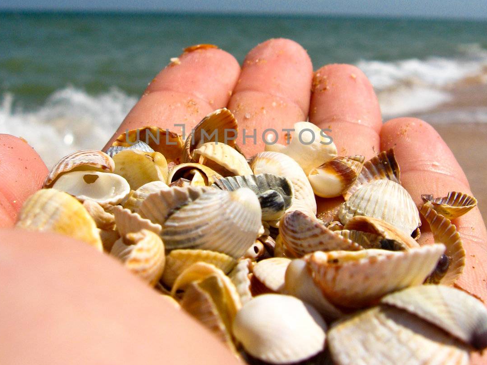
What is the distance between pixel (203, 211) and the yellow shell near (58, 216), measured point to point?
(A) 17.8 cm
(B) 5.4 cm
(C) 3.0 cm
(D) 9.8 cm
C
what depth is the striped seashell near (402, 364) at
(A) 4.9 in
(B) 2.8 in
A
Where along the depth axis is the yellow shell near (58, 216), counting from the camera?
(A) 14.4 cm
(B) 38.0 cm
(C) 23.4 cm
A
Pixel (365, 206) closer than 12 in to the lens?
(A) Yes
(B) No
A
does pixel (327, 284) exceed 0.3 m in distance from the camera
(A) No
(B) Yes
A
